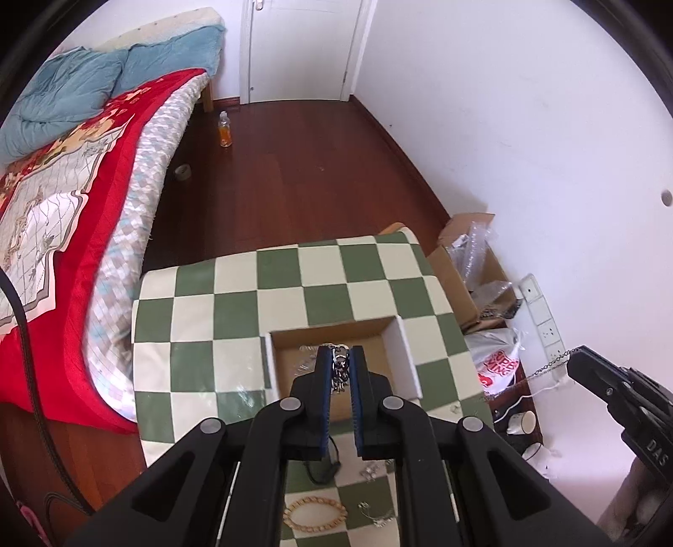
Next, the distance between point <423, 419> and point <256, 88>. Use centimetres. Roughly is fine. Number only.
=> 221
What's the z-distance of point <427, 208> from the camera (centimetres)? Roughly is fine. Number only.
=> 123
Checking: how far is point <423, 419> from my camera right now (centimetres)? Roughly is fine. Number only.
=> 6
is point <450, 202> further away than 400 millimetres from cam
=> yes
